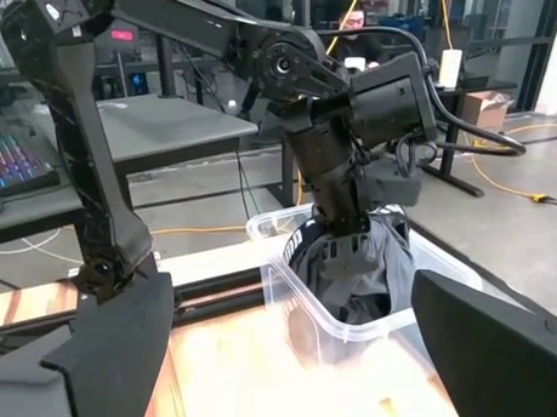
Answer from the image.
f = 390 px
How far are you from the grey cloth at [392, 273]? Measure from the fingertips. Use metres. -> 0.355 m.
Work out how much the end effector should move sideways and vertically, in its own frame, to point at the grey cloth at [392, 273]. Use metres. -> Right: 0.133 m, down: 0.154 m.
